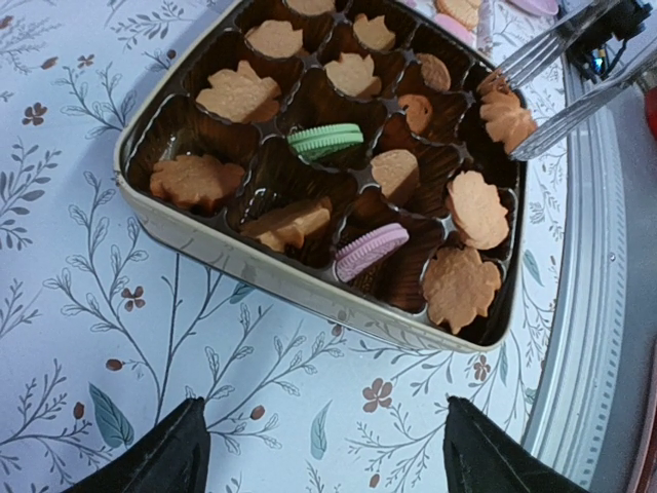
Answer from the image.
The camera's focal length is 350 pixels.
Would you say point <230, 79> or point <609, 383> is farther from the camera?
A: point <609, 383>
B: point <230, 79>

A

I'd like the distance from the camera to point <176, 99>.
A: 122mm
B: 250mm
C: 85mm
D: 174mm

A

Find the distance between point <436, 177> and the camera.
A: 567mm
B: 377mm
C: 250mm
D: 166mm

D

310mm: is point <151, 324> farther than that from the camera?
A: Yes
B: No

B

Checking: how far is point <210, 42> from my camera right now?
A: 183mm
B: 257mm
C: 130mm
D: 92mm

C

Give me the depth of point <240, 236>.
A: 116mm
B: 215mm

A

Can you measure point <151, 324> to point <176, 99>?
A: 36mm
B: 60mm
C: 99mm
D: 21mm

C

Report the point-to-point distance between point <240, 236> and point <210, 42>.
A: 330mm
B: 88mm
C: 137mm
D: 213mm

B

